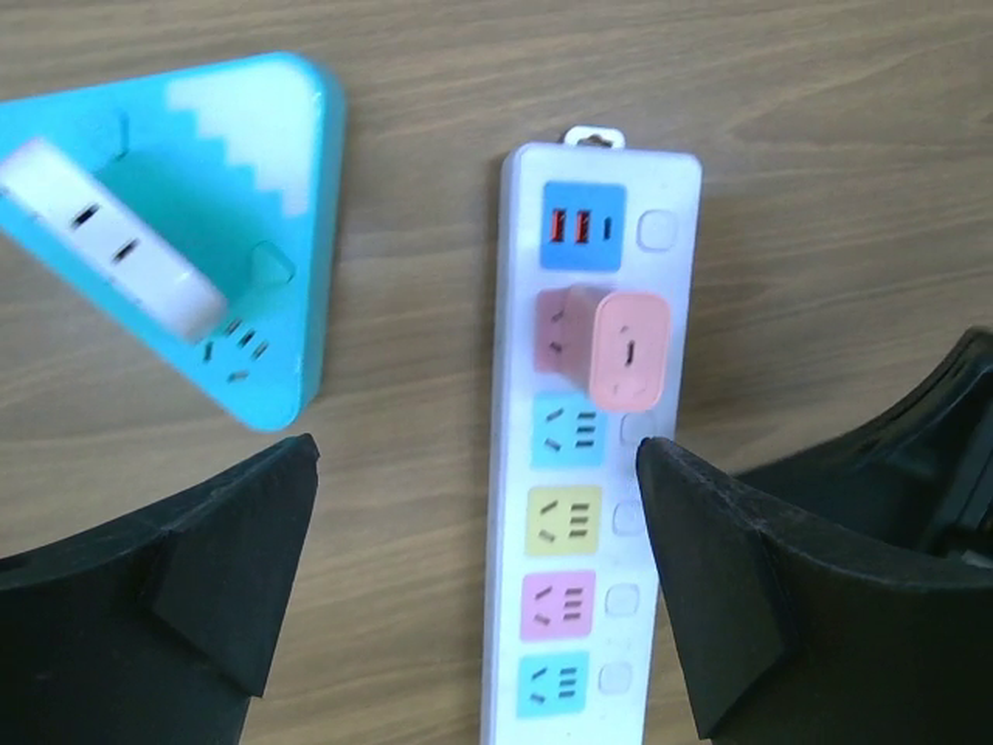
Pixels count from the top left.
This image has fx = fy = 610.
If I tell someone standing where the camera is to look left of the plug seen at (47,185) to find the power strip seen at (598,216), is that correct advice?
No
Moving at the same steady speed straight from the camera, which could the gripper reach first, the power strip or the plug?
The plug
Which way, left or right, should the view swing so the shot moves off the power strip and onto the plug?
Left
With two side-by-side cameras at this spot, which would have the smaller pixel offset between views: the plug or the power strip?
The power strip
